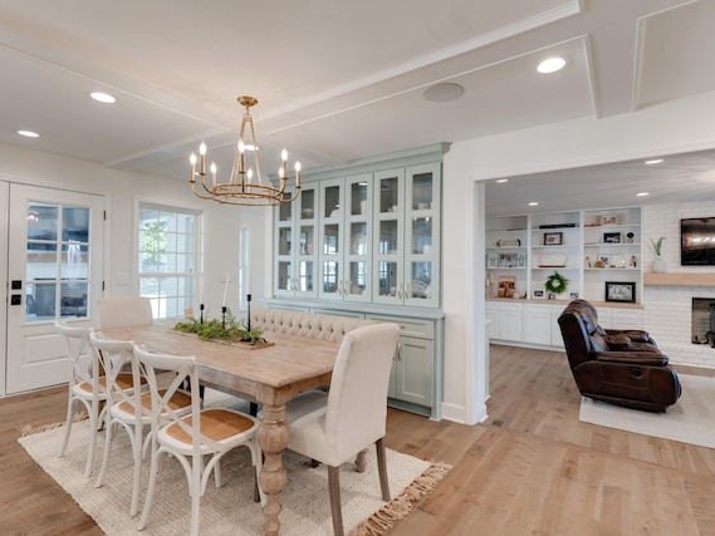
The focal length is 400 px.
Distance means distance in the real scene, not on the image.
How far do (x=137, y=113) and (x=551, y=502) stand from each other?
3.63 m

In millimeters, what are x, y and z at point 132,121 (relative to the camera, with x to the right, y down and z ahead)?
(-1689, -1104, 2979)

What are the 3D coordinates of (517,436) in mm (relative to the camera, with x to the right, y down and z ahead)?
(1252, 1321, 3135)

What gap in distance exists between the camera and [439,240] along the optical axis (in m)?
3.50

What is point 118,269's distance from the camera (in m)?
4.48

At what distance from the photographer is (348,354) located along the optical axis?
182 cm

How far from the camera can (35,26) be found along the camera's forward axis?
74.7 inches

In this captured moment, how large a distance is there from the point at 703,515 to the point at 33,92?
461cm

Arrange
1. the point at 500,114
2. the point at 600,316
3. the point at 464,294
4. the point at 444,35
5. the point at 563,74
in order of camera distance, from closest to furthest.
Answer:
the point at 444,35
the point at 563,74
the point at 500,114
the point at 464,294
the point at 600,316

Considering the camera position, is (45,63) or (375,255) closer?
(45,63)

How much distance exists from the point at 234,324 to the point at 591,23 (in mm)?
2641

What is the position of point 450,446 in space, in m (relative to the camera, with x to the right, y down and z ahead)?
(0.68, 1.31, 2.92)

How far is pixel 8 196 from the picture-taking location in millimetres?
3709

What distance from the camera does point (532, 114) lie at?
9.28ft

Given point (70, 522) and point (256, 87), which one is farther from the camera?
point (256, 87)

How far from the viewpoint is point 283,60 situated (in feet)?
7.03

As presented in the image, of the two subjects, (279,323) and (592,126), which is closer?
(592,126)

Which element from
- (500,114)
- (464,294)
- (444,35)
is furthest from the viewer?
(464,294)

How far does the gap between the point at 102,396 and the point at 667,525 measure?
3.16m

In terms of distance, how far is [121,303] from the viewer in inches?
137

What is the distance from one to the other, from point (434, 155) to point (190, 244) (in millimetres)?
3439

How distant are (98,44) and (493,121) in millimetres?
2504

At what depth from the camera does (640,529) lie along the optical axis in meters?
2.02
